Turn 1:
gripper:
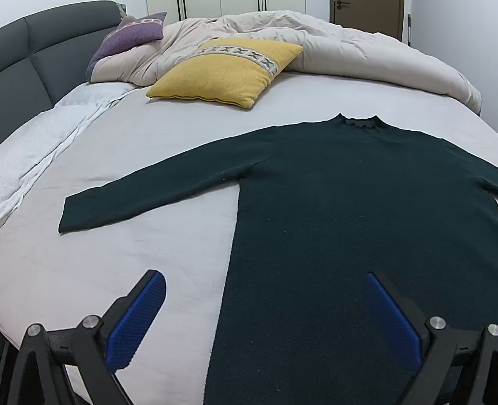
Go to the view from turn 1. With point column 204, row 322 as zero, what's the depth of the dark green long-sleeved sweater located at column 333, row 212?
My estimate is 0.08m.
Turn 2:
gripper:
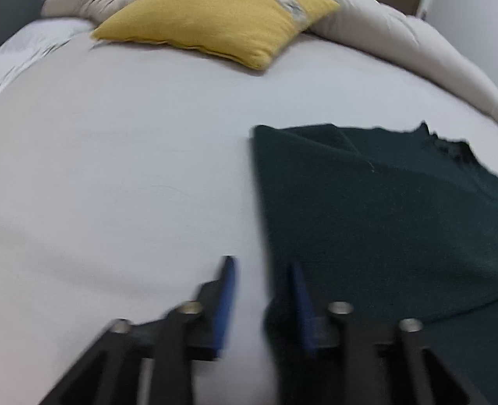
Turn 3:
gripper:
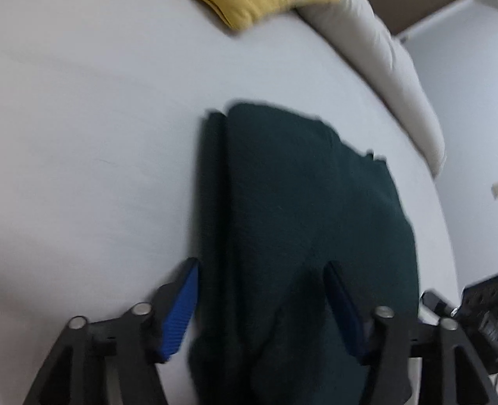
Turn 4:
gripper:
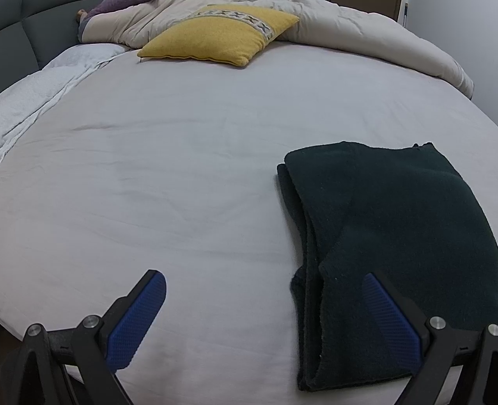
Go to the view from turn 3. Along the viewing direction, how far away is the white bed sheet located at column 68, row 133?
0.09m from the camera.
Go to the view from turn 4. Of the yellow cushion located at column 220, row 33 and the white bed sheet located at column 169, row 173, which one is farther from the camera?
That would be the yellow cushion.
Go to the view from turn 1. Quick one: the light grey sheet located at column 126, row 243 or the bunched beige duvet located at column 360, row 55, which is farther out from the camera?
Farther: the bunched beige duvet
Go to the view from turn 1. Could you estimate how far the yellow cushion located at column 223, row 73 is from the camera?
0.58m, roughly.
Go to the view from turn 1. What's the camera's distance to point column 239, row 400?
Estimated at 0.15m.
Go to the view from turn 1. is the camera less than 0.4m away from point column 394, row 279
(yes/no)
yes
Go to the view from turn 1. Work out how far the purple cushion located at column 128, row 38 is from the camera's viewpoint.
The camera is 0.77m from the purple cushion located at column 128, row 38.
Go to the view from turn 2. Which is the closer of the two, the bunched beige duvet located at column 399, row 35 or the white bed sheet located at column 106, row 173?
That would be the white bed sheet.
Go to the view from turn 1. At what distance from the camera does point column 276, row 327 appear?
Roughly 0.20m.
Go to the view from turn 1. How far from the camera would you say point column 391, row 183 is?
Maybe 0.32m.
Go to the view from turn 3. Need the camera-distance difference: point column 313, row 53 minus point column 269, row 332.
That's about 0.26m.
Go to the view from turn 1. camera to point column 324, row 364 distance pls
0.17m.
